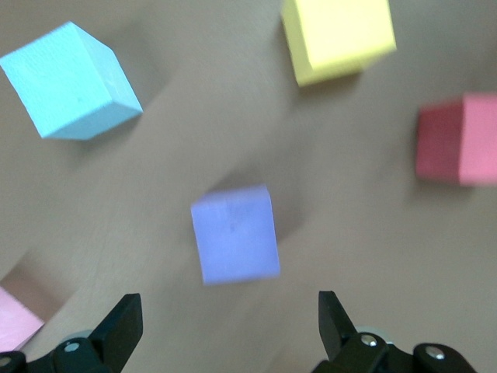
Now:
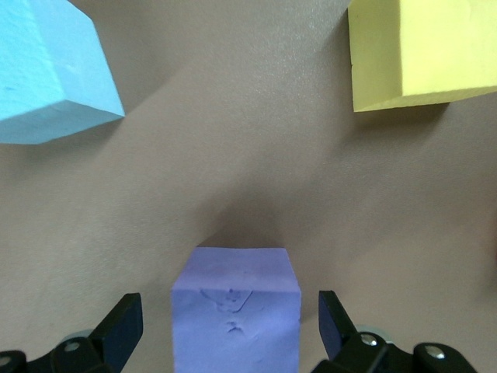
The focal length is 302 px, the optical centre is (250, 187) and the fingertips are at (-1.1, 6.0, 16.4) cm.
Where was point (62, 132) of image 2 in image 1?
[104, 128]
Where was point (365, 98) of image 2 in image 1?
[299, 74]
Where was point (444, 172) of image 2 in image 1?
[368, 117]
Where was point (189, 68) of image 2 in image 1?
[182, 72]
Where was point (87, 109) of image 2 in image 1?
[122, 108]
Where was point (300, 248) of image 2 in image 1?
[275, 182]
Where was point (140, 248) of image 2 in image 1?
[166, 200]
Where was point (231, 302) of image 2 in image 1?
[229, 212]
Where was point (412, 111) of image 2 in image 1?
[338, 79]
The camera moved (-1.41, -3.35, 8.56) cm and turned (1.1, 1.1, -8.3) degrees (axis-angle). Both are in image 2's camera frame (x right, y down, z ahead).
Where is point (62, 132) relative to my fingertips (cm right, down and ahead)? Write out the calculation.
Match in image 1: (104, 128)
Lens distortion: small
With the camera's turn undone = (104, 128) rotated by (-1.1, -1.1, 8.3) degrees = (107, 113)
Disparity in x = 107 - 62 = 45 px
Pixels from centre = 107 - 250 = -143 px
Depth = (focal length * move right - pixels from centre * move ahead) / disparity = (302 * (-1.41) - (-143) * 8.56) / 45 = (-425.82 - (-1224.08)) / 45 = 798.26 / 45 = 17.7 cm
Right of the camera ≈ -11.2 cm
Down from the camera ≈ -3.3 cm
Offset = (right, down, depth) - fingertips = (-11.2, -3.3, 17.7) - (-1.1, 6.0, 16.4) = (-10.1, -9.3, 1.3) cm
Between the fingers? no
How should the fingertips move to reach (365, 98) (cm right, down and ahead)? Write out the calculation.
Match in image 1: (299, 74)
Lens distortion: small
With the camera's turn undone = (299, 74) rotated by (-1.1, -1.1, 8.3) degrees = (308, 89)
Disparity in x = 308 - 365 = -57 px
Pixels from centre = 308 - 250 = 58 px
Depth = (focal length * move right - pixels from centre * move ahead) / disparity = (302 * (-1.41) - 58 * 8.56) / (-57) = (-425.82 - 496.48) / (-57) = -922.3 / (-57) = 16.2 cm
Right of the camera = (x - centre x) * depth / focal length = (365 - 250) * 16.2 / 302 = 6.2 cm
Down from the camera = (y - centre y) * depth / focal length = (98 - 187) * 16.2 / 302 = -4.8 cm
Offset = (right, down, depth) - fingertips = (6.2, -4.8, 16.2) - (-1.1, 6.0, 16.4) = (7.3, -10.8, -0.2) cm
Between the fingers? no
